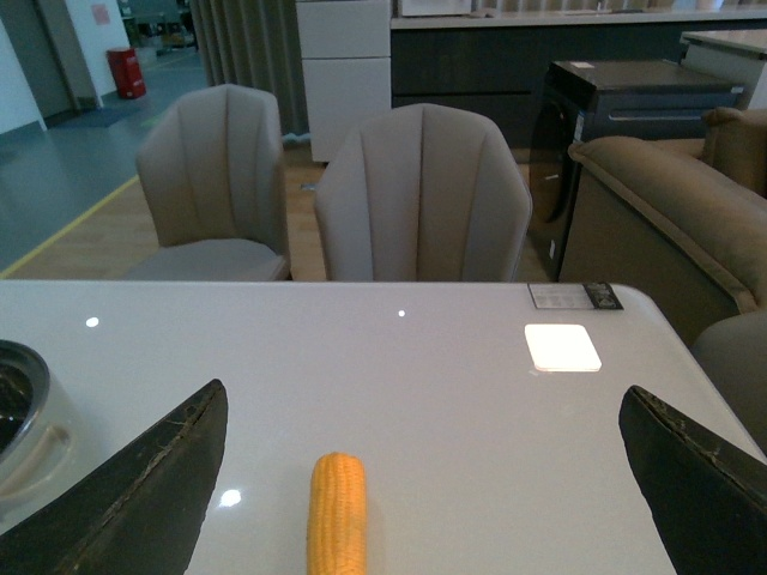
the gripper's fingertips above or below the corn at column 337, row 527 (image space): above
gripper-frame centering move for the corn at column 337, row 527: left by 4.6 centimetres and down by 28.7 centimetres
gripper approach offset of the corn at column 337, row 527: 16.2 centimetres
